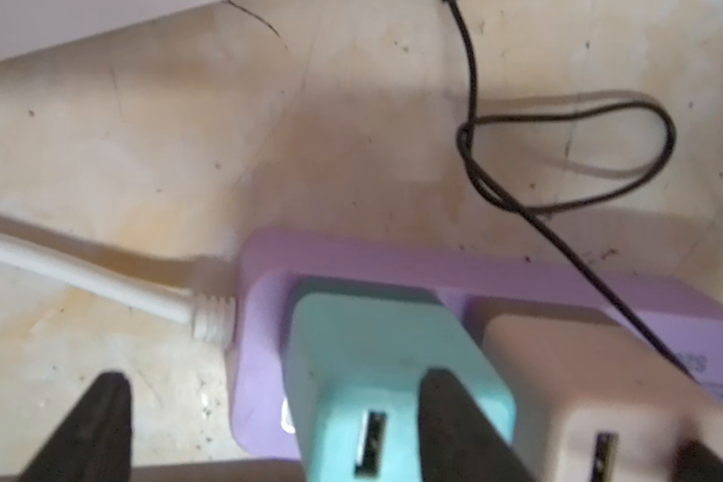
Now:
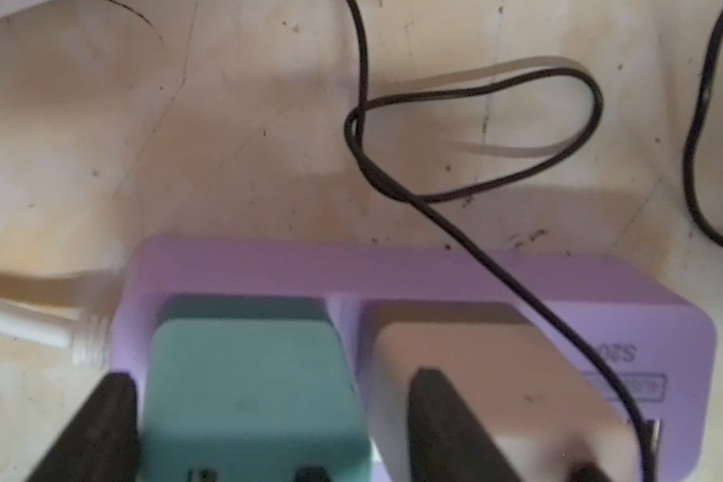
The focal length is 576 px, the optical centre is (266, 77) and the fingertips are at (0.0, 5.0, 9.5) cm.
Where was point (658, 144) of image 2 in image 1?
[721, 178]
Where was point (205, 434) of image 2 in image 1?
[380, 382]
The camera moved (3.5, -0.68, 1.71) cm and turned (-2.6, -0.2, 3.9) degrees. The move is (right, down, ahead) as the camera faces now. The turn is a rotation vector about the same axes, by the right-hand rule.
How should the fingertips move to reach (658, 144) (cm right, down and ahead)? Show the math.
Same point in image 1: (721, 178)
Lens distortion: small
Corrected for the turn = (721, 178) rotated by (2.6, 0.2, -3.9) degrees = (727, 120)
Shift in x = 727 - 658 = 69 px
Pixels from centre = 727 - 266 = 461 px
Depth = (focal length * move right - pixels from centre * move ahead) / shift = (576 * 3.5 - 461 * 1.71) / 69 = (2016 - 788.31) / 69 = 1227.69 / 69 = 17.8 cm
Right of the camera: about 12.1 cm
Down from the camera: about 1.9 cm
Offset = (right, down, depth) - fingertips = (12.1, 1.9, 17.8) - (0.0, 5.0, 9.5) = (12.1, -3.1, 8.3) cm
Is that point where the fingertips would close? no
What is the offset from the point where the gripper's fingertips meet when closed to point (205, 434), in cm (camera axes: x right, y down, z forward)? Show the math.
Same point in image 1: (380, 382)
Lens distortion: small
Corrected for the turn = (380, 382) rotated by (2.6, 0.2, -3.9) degrees = (399, 341)
Shift in x = 399 - 205 = 194 px
Pixels from centre = 399 - 266 = 133 px
Depth = (focal length * move right - pixels from centre * move ahead) / shift = (576 * 3.5 - 133 * 1.71) / 194 = (2016 - 227.43) / 194 = 1788.57 / 194 = 9.2 cm
Right of the camera: about -1.0 cm
Down from the camera: about 5.4 cm
Offset = (right, down, depth) - fingertips = (-1.0, 5.4, 9.2) - (0.0, 5.0, 9.5) = (-1.0, 0.4, -0.3) cm
Is that point where the fingertips would close? yes
